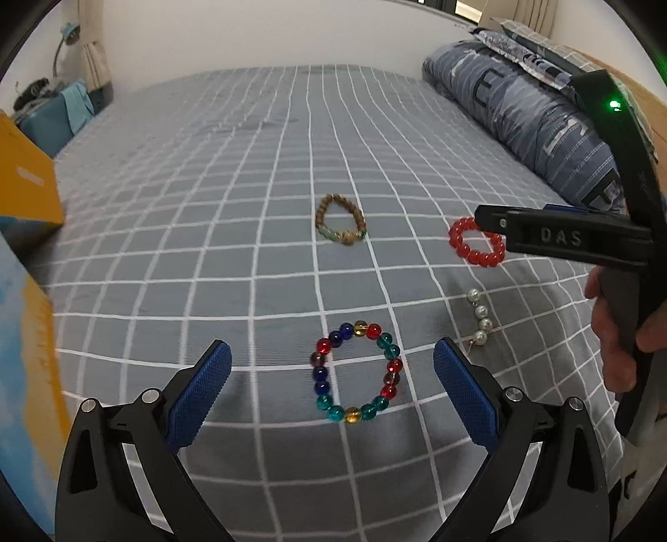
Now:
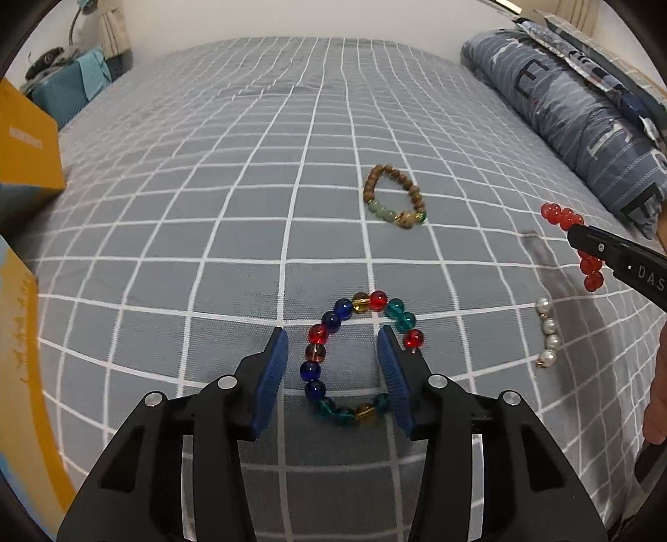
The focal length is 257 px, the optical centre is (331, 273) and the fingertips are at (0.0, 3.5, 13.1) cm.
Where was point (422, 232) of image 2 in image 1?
[362, 246]
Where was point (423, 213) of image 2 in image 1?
[363, 231]
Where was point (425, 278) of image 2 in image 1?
[361, 282]
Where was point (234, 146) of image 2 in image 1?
[212, 185]
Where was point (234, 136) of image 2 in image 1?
[212, 175]
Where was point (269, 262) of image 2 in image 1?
[243, 278]
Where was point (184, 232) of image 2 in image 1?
[177, 260]
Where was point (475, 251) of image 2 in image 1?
[409, 257]
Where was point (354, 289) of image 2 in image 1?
[305, 294]
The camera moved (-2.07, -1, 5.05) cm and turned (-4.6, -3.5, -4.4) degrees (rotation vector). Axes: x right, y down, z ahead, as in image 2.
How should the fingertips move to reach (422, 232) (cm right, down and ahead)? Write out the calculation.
Same point in image 1: (362, 246)
Lens distortion: too large to triangulate
Estimated depth ≈ 17.2 cm
Right of the camera ≈ 6.4 cm
Down from the camera ≈ -2.9 cm
From the fingertips = (right, down, depth) - fingertips = (6.4, -2.9, 17.2) - (0.0, 3.5, 13.1) = (6.4, -6.4, 4.1) cm
Between the fingers? no
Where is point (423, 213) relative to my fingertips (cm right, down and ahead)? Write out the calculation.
Same point in image 1: (363, 231)
Lens distortion: too large to triangulate
Estimated depth ≈ 17.6 cm
Right of the camera ≈ 6.7 cm
Down from the camera ≈ -4.4 cm
From the fingertips = (right, down, depth) - fingertips = (6.7, -4.4, 17.6) - (0.0, 3.5, 13.1) = (6.7, -7.9, 4.5) cm
Between the fingers? no
